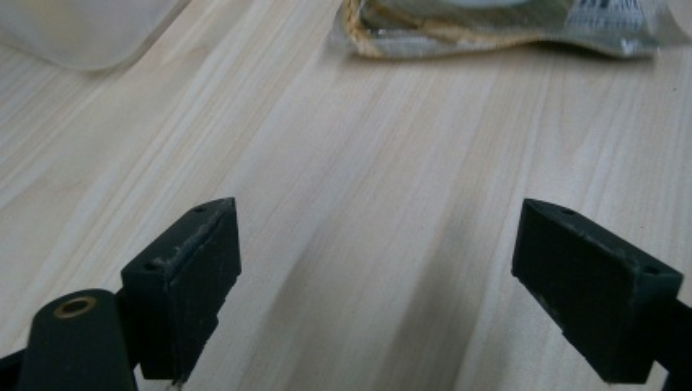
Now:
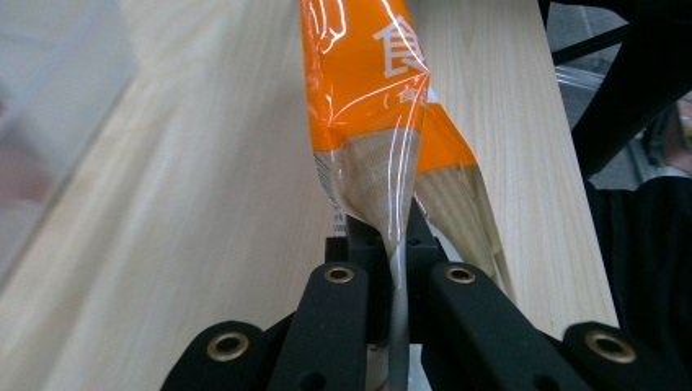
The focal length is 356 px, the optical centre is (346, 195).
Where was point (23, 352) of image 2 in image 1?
[218, 14]
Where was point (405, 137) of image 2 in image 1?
out of view
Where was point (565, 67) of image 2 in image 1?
out of view
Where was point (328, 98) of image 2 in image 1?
out of view
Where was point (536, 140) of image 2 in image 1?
out of view
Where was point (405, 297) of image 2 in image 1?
out of view
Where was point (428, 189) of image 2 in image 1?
out of view
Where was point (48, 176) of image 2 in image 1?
out of view
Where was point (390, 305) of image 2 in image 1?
out of view
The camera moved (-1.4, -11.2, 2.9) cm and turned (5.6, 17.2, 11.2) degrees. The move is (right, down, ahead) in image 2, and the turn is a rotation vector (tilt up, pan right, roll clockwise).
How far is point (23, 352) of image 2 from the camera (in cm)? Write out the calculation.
Same point in image 1: (218, 14)
Lens distortion: small
With the camera's turn undone = (218, 14) rotated by (-5.6, -17.2, -11.2) degrees = (51, 70)
Parallax in y = 70 − 352 = -282 px
Pixels from centre = 70 − 195 = -125 px
Depth = (focal length × move down − pixels from centre × move ahead) / parallax = (356 × (-11.2) − (-125) × 2.9) / (-282) = (-3987.2 − (-362.5)) / (-282) = -3624.7 / (-282) = 12.9 cm
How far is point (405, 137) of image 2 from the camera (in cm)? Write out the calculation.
Same point in image 1: out of view, so can't triangulate
Estimated depth ≈ 9.6 cm
